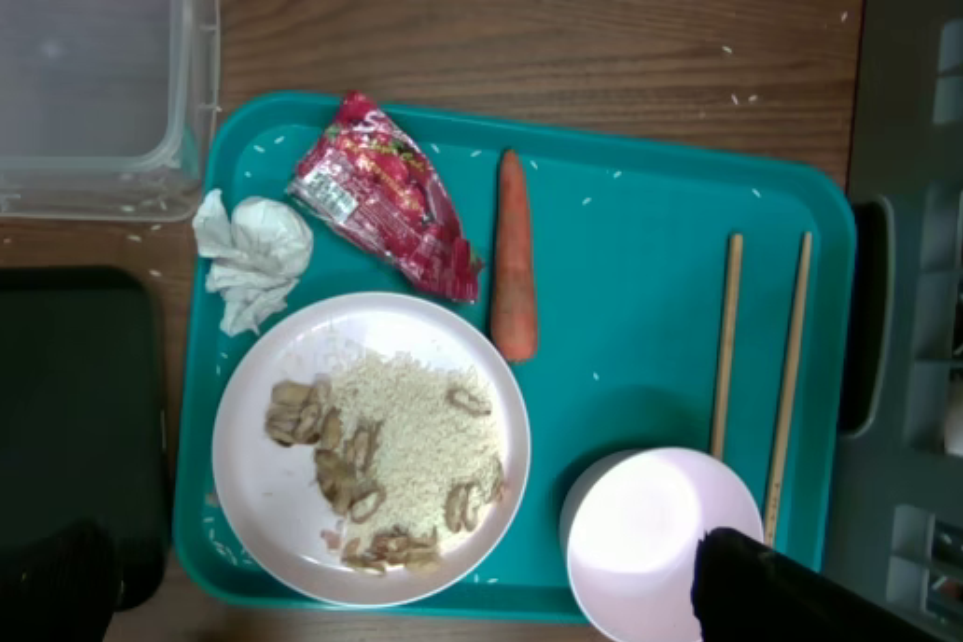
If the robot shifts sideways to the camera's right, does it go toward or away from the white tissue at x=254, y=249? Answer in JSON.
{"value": "away from"}
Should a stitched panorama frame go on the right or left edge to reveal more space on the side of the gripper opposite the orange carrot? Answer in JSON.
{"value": "left"}
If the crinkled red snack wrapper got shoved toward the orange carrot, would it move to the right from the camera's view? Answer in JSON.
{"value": "yes"}
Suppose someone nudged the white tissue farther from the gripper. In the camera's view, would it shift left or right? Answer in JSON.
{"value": "left"}
